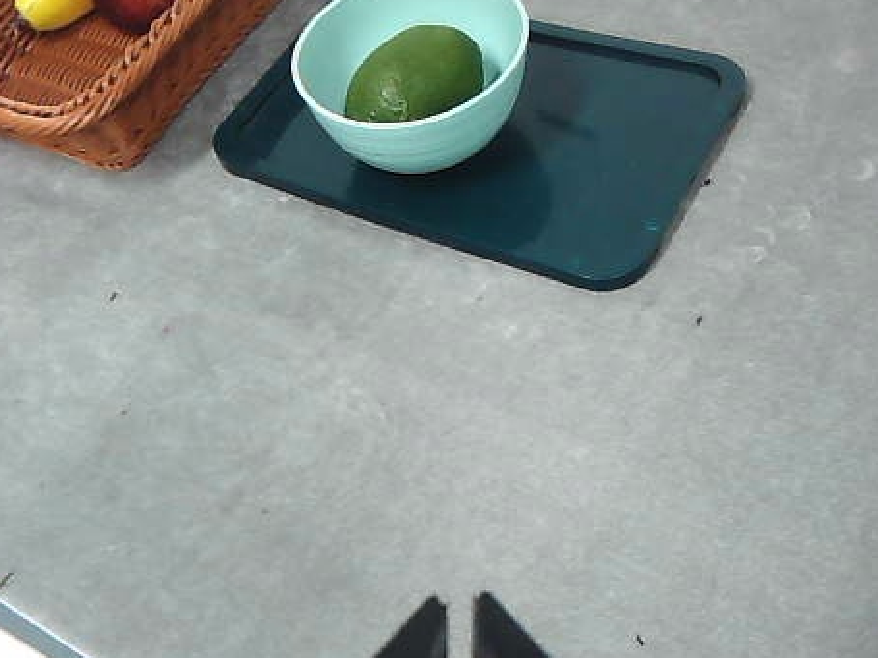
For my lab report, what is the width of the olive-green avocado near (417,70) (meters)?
0.066 m
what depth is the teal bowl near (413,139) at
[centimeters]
41.5 cm
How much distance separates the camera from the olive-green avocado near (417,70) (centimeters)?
43.3 cm
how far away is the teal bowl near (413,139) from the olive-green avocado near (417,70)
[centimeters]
4.4 cm
